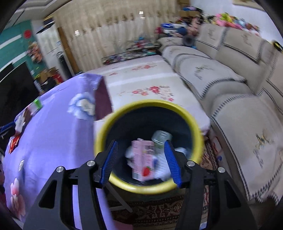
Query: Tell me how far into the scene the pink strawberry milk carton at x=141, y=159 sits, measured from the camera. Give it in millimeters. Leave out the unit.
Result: 285
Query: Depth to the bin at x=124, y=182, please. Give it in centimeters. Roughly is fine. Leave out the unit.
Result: 16
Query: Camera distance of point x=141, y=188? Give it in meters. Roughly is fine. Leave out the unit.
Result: 0.15
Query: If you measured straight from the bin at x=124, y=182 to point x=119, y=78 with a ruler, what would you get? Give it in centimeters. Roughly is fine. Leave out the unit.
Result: 155
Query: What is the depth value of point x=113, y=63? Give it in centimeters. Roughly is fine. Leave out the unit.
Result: 217
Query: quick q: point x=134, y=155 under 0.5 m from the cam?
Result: yes
